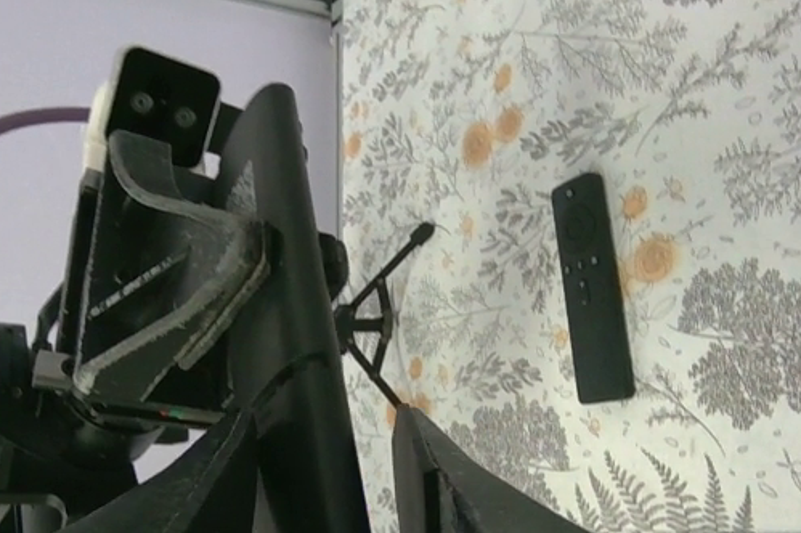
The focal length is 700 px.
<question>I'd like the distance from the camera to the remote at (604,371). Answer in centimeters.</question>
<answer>44.4 centimeters</answer>
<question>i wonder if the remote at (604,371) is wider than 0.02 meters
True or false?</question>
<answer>true</answer>
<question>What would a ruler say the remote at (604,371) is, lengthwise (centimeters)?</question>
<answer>14.8 centimeters</answer>
